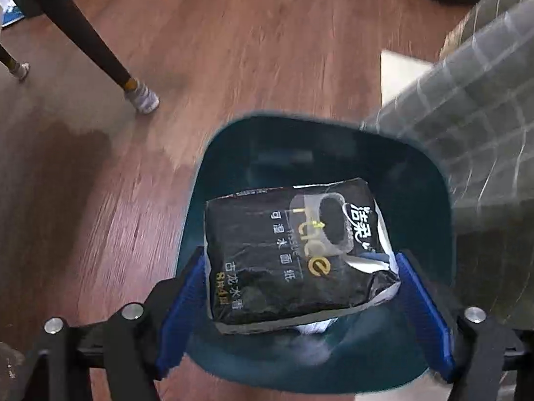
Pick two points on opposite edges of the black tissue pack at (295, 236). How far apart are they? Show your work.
Actual span ≈ 5.3 cm
Edges: (289, 186), (307, 325)
Span in pixels = √((307 - 289)² + (325 - 186)²) = 140 px
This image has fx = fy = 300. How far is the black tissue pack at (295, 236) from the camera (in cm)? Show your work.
Distance = focal length × actual span / span in pixels = 300 × 5.3 / 140 = 11.4 cm
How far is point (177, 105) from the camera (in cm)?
57.2
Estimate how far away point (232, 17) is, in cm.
68.8
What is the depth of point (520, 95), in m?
0.197
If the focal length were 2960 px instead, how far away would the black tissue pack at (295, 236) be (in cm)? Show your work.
Distance = focal length × actual span / span in pixels = 2960 × 5.3 / 140 = 112.1 cm
